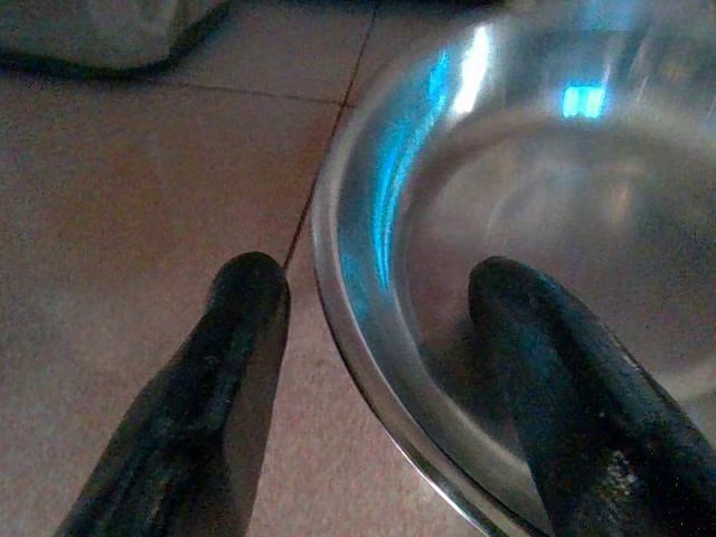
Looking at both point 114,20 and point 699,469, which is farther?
point 114,20

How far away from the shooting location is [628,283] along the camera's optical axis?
0.414 feet

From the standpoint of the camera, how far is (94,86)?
0.205 metres

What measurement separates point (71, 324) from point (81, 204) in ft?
0.173

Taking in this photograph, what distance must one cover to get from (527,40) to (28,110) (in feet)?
0.662

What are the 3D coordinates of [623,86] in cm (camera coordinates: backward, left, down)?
(-15.0, -8.9, -6.1)

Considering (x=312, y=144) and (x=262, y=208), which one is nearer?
(x=262, y=208)

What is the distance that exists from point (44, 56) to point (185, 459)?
8.17 inches

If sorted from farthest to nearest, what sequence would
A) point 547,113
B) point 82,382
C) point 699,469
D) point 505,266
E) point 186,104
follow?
point 186,104, point 547,113, point 82,382, point 505,266, point 699,469

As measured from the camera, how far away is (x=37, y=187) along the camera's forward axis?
16.3 cm

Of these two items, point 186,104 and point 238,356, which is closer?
point 238,356

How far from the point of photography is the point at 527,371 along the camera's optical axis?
0.248 feet

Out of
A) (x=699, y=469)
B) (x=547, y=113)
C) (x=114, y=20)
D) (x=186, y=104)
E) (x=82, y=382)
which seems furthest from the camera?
(x=186, y=104)

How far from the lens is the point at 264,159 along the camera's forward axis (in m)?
0.179

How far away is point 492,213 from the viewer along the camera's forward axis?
0.464 feet

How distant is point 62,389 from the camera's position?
11.5 centimetres

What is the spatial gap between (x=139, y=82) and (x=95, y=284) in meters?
0.120

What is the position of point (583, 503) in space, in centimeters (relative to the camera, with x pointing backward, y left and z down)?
(-6.2, -3.1, 3.3)

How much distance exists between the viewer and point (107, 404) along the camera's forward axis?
0.113 metres

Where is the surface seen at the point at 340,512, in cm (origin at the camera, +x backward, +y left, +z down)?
(-10.0, 0.4, 5.5)

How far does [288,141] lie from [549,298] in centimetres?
13.7

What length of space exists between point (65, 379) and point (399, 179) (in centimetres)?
10.7

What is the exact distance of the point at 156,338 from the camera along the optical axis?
12.6cm
